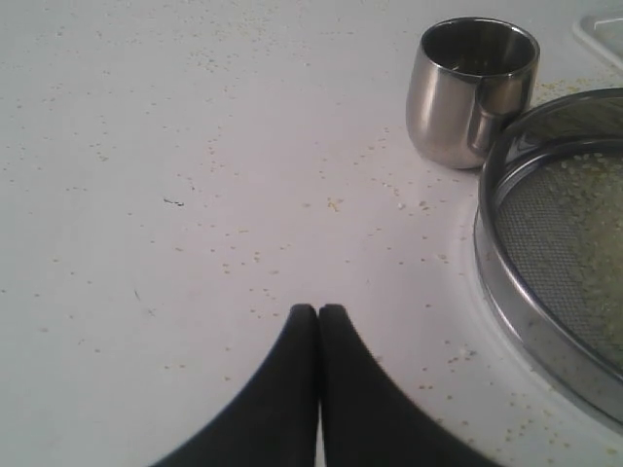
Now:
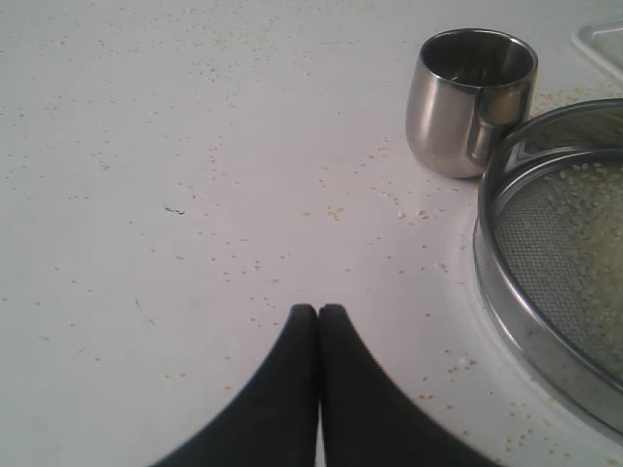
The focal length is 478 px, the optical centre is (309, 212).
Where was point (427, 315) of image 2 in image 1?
[427, 306]
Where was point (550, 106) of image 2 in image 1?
[551, 96]
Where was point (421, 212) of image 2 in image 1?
[422, 203]
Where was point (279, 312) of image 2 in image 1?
[279, 303]
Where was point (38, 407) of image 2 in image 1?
[38, 398]
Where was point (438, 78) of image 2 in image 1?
[439, 67]
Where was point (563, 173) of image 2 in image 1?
[564, 164]
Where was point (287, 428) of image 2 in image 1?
on the gripper
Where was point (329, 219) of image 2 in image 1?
[329, 210]
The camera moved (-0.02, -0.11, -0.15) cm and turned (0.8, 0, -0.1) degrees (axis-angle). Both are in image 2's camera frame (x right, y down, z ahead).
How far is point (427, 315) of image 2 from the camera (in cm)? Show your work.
Match in image 1: (427, 306)
Lens distortion: small
Without the rotation = (427, 306) rotated by (-0.8, 0, 0.1) degrees = (427, 313)
Shift in y = 313 − 315 = -2 px, too small to triangulate
Depth by eye ≈ 26.0 cm
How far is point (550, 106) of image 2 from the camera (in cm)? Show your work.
Match in image 1: (551, 96)
Lens distortion: small
Without the rotation = (551, 96) rotated by (-0.8, 0, 0.1) degrees = (550, 103)
Shift in y = 103 − 106 = -3 px, too small to triangulate
Depth by eye ≈ 37.9 cm
